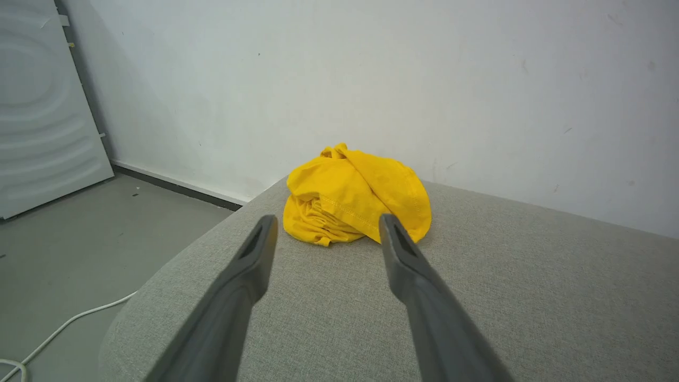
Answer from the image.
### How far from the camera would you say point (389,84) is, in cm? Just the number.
62.6

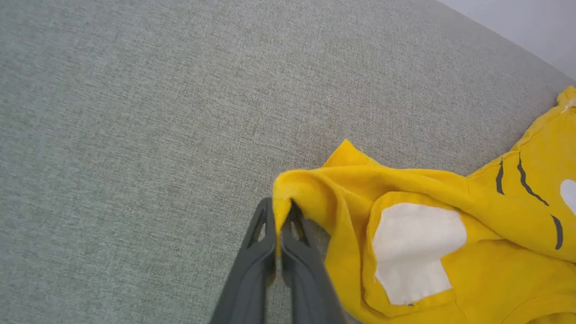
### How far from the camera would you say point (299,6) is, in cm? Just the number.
23.2

